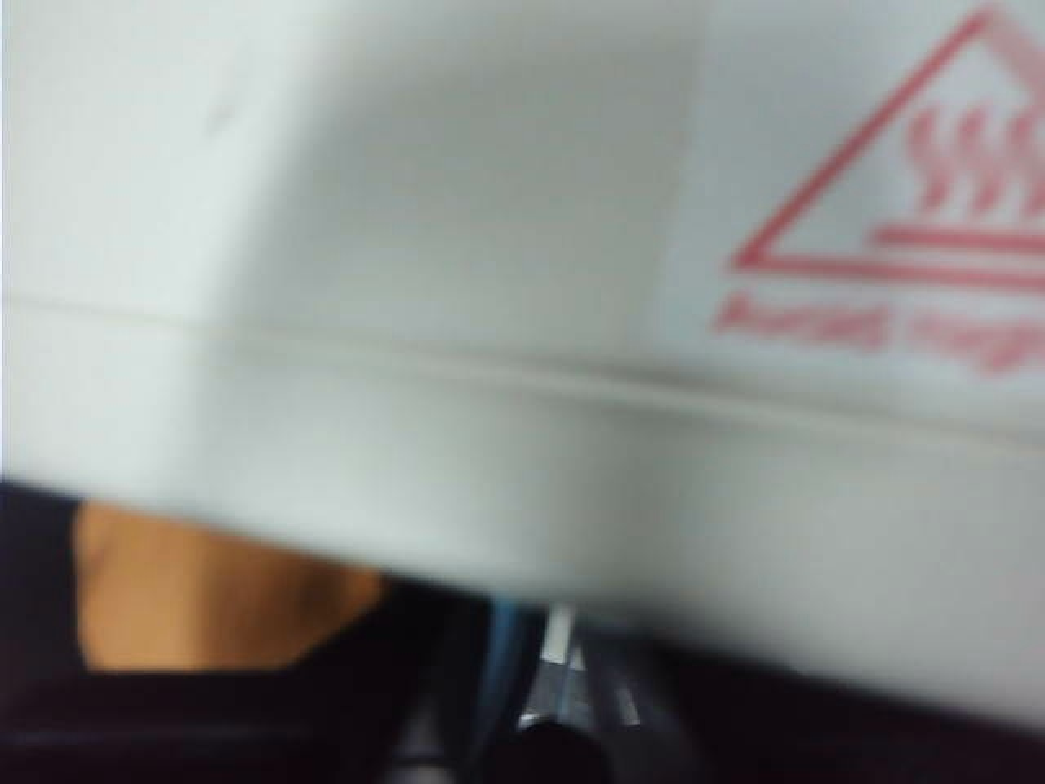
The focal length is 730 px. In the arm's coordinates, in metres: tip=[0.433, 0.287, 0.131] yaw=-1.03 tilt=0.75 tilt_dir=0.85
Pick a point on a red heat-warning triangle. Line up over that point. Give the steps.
Red heat-warning triangle: pixel (905, 188)
Where the gripper would land: (535, 531)
Error right in the image ≈ 0.060 m
Error up in the image ≈ 0.035 m
Image right, in the arm's axes = (cos(yaw), sin(yaw)) = (cos(-1.03), sin(-1.03)) = (0.515, -0.857)
Image up, in the arm's axes = (-sin(yaw), cos(yaw)) = (0.857, 0.515)
Move = error right × image right + error up × image up = 0.060 × (0.515, -0.857) + 0.035 × (0.857, 0.515) = (0.061, -0.033) m
New position = tip + move = (0.433, 0.287) + (0.061, -0.033) = (0.494, 0.254) m
Length of the move = √(0.061² + (-0.033)²) = 0.069 m
Already lined up (within 0.02 m)? 0.069 ≥ 0.02, so no
